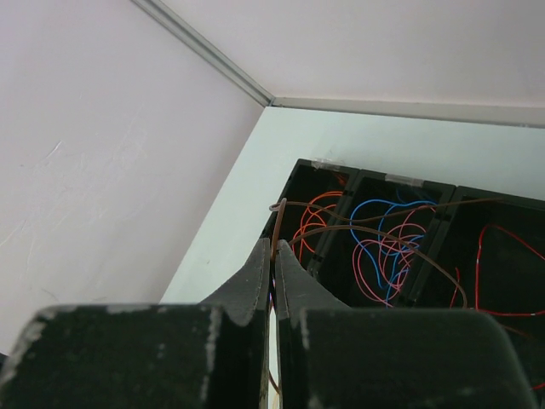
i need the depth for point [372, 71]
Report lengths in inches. About 19.5 in
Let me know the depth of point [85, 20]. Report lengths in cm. About 59.4 cm
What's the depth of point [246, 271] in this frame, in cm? About 10.2 cm
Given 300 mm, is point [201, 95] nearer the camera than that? No
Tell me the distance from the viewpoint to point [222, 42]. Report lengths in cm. About 67.2 cm
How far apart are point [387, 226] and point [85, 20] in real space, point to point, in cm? About 63.0 cm
